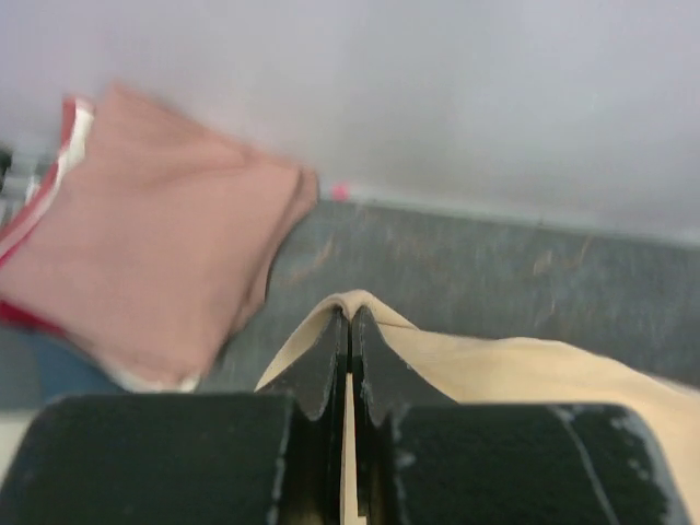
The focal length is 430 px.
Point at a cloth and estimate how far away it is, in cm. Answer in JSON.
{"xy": [147, 257], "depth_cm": 40.8}
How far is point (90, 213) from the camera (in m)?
0.41
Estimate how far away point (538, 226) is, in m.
0.55
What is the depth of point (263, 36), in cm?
32.5
